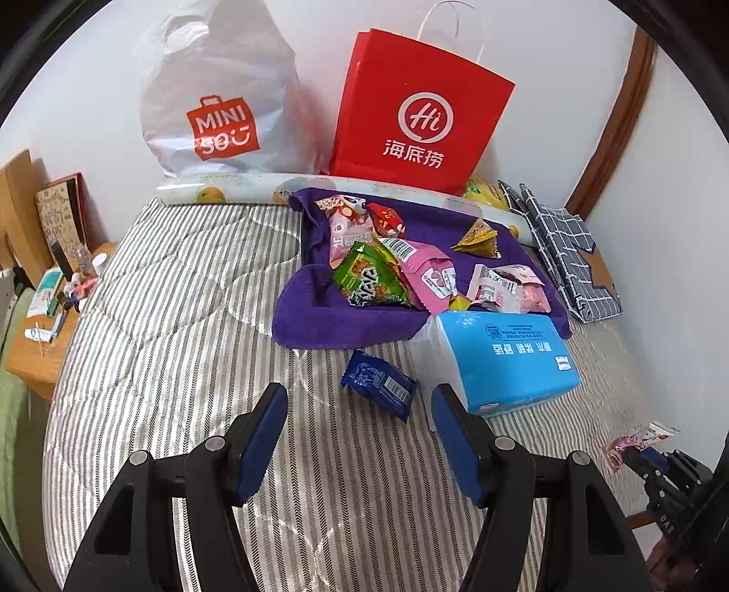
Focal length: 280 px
1. The white plastic shopping bag @ (221, 97) is where the red paper bag @ (421, 112) has to end up. Which way does it move, left or right?
A. left
B. right
A
2. The red paper bag @ (421, 112) is staying where it is; to get the dark blue snack packet @ (373, 377) there, must it go farther from the camera or closer to it?
A. closer
B. farther
B
3. Going by the image alone, is the blue tissue pack @ (502, 362) on the right or the left of the green packet @ (365, 278)?
A. right
B. left
A
4. Someone wants to drag the blue tissue pack @ (502, 362) to the dark blue snack packet @ (373, 377). Do they drag it right or left in the picture?
A. left
B. right
A
